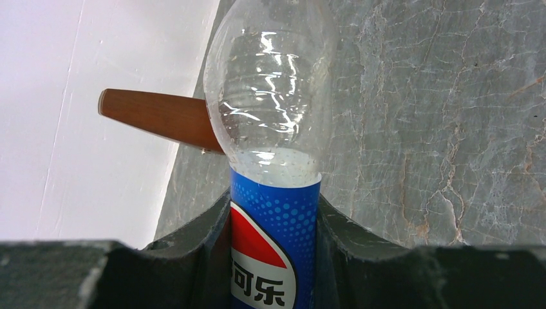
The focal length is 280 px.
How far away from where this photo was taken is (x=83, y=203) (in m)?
0.62

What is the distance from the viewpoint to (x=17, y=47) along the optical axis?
480 mm

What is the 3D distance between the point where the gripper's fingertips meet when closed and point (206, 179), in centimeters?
41.5

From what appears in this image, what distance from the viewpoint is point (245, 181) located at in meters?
0.09

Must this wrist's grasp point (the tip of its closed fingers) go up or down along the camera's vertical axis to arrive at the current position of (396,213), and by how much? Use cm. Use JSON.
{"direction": "down", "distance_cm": 3.4}

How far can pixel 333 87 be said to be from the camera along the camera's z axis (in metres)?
0.33

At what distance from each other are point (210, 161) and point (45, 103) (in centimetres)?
33.1

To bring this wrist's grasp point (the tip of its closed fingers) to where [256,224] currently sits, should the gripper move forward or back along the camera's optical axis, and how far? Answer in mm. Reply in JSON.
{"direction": "back", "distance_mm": 55}

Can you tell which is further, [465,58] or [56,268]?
[465,58]

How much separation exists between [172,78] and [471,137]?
1.986 ft

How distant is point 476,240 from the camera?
20.4cm

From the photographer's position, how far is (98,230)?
2.144ft

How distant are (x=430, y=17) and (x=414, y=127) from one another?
0.10m

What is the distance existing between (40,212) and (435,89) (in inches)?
29.02

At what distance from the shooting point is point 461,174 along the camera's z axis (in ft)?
0.71

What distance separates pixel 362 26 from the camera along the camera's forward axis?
31.1 cm

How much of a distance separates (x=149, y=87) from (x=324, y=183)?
492mm

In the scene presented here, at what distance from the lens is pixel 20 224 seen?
56.2 cm

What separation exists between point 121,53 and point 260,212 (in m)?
0.62

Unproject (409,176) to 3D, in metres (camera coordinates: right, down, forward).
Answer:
(0.118, 0.019, 0.248)

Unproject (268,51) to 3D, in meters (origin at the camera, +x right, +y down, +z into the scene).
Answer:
(-0.003, -0.033, 0.090)

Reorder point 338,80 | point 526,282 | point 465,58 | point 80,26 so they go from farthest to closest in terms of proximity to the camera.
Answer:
point 80,26
point 338,80
point 465,58
point 526,282

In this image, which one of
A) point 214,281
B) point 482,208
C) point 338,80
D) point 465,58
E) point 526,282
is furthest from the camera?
point 338,80

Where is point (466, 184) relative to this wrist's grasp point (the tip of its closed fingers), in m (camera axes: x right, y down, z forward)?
(0.149, 0.004, 0.065)

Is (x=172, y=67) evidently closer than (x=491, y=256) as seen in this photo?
No

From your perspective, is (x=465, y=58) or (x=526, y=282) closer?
(x=526, y=282)

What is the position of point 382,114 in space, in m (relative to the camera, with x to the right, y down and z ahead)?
(0.104, -0.041, 0.277)
